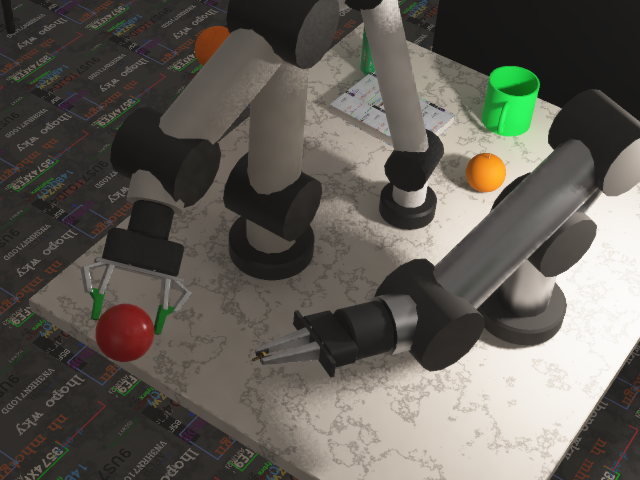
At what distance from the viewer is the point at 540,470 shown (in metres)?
1.559

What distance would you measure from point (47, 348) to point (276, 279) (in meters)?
1.145

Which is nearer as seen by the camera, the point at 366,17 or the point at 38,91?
the point at 366,17

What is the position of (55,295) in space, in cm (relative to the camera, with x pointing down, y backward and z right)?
(8.4, -173.3, -40.1)

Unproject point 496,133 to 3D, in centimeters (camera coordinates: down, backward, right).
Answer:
(-19.1, -205.3, 31.7)

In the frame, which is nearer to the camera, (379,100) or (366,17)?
(366,17)

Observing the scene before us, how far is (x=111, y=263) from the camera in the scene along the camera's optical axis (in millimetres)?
1521

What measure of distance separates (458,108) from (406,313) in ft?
2.388

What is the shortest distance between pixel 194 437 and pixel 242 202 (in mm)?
1022

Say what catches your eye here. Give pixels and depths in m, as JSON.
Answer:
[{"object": "mug", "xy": [510, 108], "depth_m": 2.006}]

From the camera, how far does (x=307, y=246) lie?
70.25 inches

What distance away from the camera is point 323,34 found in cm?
151.2

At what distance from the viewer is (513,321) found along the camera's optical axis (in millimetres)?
1698

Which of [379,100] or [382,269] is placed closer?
[382,269]

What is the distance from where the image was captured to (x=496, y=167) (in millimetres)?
1904

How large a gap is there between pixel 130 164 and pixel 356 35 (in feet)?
2.711

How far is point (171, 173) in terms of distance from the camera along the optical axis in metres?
1.512

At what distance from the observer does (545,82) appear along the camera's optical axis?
254.9cm
